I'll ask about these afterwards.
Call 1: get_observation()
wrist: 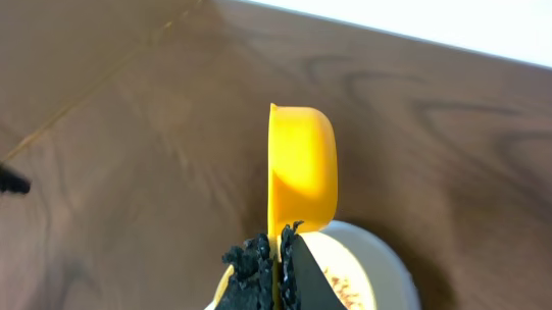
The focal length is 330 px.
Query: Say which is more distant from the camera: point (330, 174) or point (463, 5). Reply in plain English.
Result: In this photo, of point (330, 174) and point (463, 5), the more distant one is point (463, 5).
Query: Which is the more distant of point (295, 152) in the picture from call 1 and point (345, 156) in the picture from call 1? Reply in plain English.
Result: Measured from the camera, the farther of point (295, 152) in the picture from call 1 and point (345, 156) in the picture from call 1 is point (345, 156) in the picture from call 1.
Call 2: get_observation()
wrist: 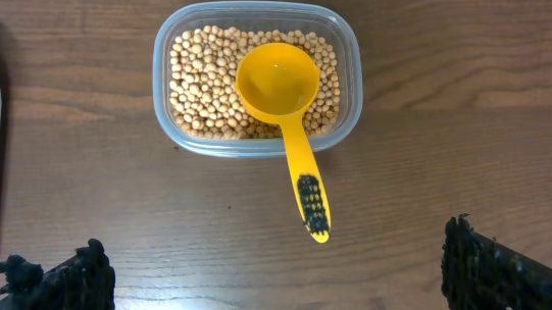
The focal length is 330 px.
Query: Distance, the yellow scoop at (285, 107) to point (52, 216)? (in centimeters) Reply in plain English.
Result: The distance from the yellow scoop at (285, 107) to point (52, 216) is 23.0 cm.
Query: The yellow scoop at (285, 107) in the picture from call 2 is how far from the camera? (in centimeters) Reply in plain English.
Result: Relative to the camera, the yellow scoop at (285, 107) in the picture from call 2 sits at a depth of 26.1 cm.
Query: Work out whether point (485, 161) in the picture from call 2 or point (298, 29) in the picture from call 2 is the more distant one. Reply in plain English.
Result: Between point (485, 161) in the picture from call 2 and point (298, 29) in the picture from call 2, the object deeper in the scene is point (485, 161) in the picture from call 2.
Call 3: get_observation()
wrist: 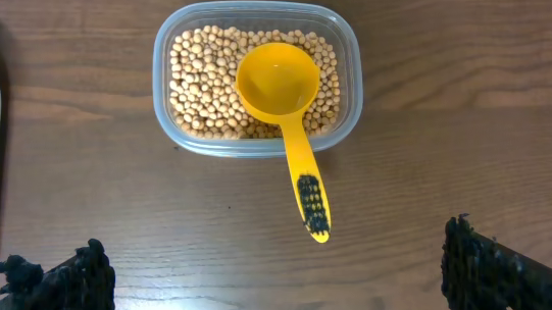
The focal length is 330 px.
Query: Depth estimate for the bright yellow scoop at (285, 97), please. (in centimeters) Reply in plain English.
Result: Looking through the camera, the bright yellow scoop at (285, 97) is about 26.6 cm away.
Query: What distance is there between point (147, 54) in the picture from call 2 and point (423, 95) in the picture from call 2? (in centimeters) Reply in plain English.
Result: The vector from point (147, 54) in the picture from call 2 to point (423, 95) in the picture from call 2 has a length of 28.4 cm.
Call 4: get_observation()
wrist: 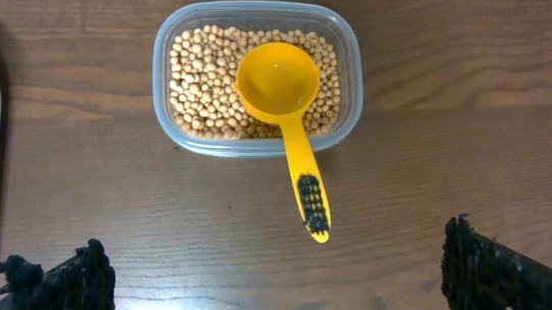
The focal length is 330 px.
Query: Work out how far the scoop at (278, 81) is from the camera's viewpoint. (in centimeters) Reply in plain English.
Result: Looking through the camera, the scoop at (278, 81) is about 27.1 cm away.
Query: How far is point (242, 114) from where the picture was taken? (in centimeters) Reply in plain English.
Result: Along the camera's viewing axis, point (242, 114) is 27.0 cm out.
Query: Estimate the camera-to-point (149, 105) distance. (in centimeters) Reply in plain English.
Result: Relative to the camera, point (149, 105) sits at a depth of 30.9 cm.
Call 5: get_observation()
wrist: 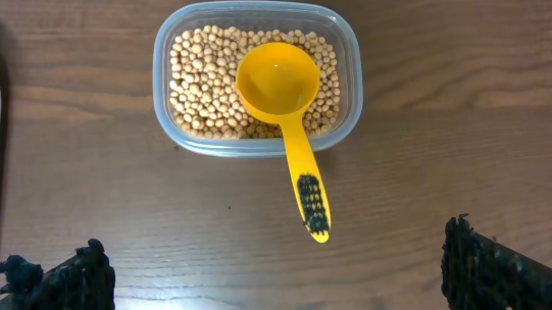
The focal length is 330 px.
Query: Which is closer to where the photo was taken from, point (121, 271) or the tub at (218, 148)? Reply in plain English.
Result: The nearer to the camera, of point (121, 271) and the tub at (218, 148), is the tub at (218, 148).
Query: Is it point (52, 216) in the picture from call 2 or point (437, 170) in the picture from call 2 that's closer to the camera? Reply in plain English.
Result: Looking at point (52, 216) in the picture from call 2 and point (437, 170) in the picture from call 2, what sits nearer the lens is point (52, 216) in the picture from call 2.
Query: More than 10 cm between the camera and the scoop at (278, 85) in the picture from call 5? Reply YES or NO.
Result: YES
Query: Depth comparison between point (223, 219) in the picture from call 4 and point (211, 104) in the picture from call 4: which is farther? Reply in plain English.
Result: Looking at point (223, 219) in the picture from call 4 and point (211, 104) in the picture from call 4, the one further back is point (223, 219) in the picture from call 4.
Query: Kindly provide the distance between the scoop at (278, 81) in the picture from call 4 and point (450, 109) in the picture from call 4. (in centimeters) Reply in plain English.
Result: The vector from the scoop at (278, 81) in the picture from call 4 to point (450, 109) in the picture from call 4 has a length of 19.9 cm.
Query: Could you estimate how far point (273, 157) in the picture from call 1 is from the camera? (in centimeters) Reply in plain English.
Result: The range from the camera to point (273, 157) in the picture from call 1 is 13.7 cm.
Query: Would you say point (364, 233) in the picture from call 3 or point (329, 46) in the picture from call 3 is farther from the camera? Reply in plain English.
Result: Of point (364, 233) in the picture from call 3 and point (329, 46) in the picture from call 3, the one farther from the camera is point (364, 233) in the picture from call 3.
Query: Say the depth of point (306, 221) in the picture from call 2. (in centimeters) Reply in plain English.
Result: Relative to the camera, point (306, 221) in the picture from call 2 sits at a depth of 23.3 cm.
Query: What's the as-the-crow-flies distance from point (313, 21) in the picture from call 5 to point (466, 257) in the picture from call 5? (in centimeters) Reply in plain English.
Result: The vector from point (313, 21) in the picture from call 5 to point (466, 257) in the picture from call 5 has a length of 23.4 cm.
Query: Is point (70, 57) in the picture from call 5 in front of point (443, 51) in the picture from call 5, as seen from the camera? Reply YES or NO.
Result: YES
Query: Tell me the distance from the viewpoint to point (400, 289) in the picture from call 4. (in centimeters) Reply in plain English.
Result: The distance between the lens and point (400, 289) in the picture from call 4 is 32.6 cm.
